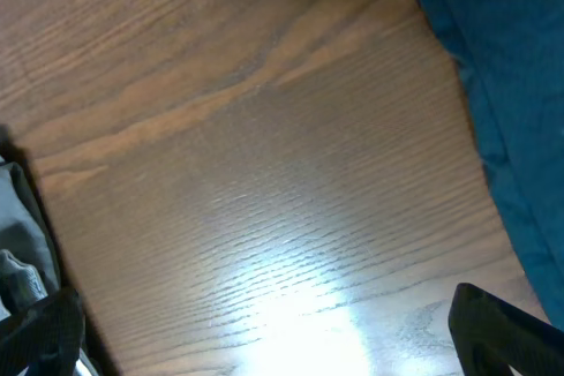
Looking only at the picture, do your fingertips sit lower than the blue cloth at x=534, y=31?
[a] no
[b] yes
b
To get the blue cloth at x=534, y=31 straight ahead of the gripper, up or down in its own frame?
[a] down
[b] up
b
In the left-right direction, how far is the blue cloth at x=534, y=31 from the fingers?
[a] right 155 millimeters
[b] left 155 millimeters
a
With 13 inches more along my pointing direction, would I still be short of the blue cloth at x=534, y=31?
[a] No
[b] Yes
a
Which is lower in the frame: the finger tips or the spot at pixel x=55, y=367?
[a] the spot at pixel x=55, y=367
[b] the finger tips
a
